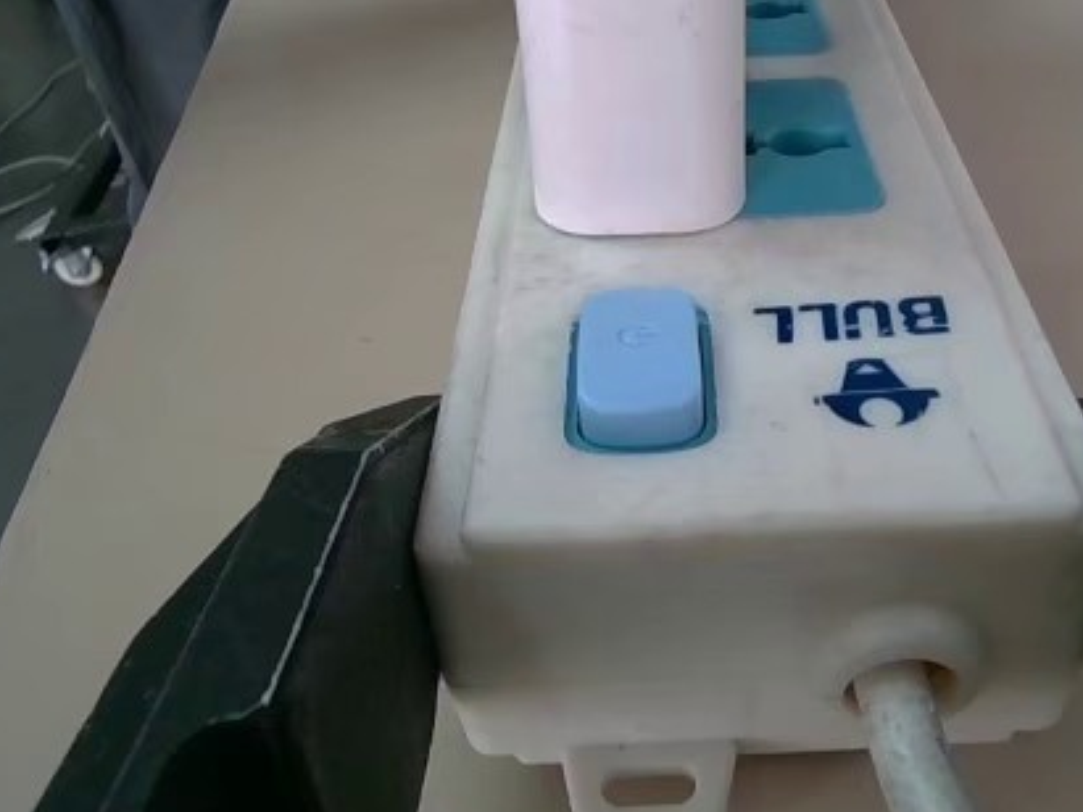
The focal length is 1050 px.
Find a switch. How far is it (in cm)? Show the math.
Position in the image: (638, 365)
Endpoints: (575, 369), (702, 369)
Size in pixels = 702 - 575 = 127 px
Physical size: about 1.1 cm
Distance from the camera = focal length * physical size / size in pixels = 1050 * 1.1 / 127 = 9.1 cm
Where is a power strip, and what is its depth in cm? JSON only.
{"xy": [884, 489], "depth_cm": 8.1}
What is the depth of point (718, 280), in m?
0.10
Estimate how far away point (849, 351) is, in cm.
9.4
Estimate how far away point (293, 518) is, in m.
0.07
